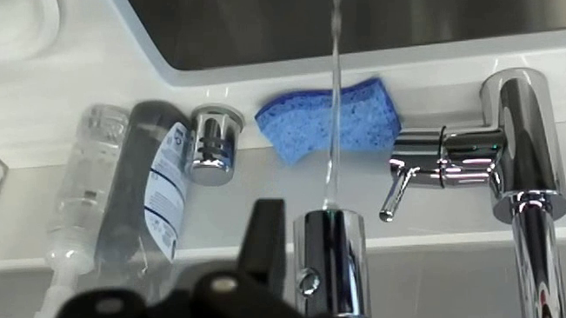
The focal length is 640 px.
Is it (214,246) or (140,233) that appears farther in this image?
(214,246)

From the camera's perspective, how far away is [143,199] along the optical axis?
1.582 ft

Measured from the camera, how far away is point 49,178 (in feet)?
2.06

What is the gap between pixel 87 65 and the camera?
1.679 feet

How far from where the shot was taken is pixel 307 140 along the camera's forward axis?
0.53 metres

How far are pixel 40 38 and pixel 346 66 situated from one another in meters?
0.23

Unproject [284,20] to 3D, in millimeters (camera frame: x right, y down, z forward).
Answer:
(2, -118, 543)

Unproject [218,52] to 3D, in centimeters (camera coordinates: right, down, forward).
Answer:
(-5.3, -8.9, 53.9)

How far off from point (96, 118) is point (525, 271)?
0.36 metres

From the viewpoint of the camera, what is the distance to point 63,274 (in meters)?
0.50

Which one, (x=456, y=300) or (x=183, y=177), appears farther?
(x=183, y=177)

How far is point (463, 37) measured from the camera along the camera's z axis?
0.48 m

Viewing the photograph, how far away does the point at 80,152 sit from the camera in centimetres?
54.7

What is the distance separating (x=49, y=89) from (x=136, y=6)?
11.4cm

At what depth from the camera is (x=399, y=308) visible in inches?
18.84

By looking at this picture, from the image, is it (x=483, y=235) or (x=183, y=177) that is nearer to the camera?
(x=483, y=235)

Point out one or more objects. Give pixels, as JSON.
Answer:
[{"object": "nozzle", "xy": [332, 262]}]

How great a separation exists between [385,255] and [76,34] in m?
0.29
